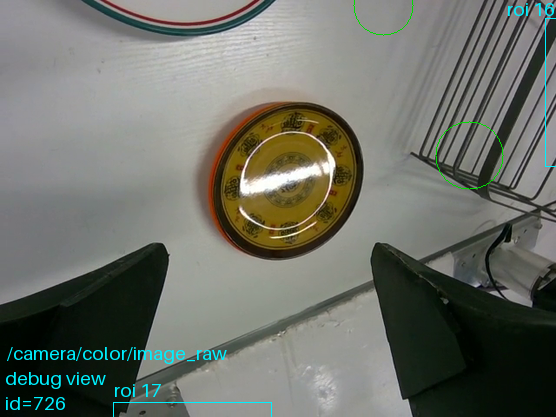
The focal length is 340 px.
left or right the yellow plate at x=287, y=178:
right
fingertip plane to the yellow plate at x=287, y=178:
5.7 in
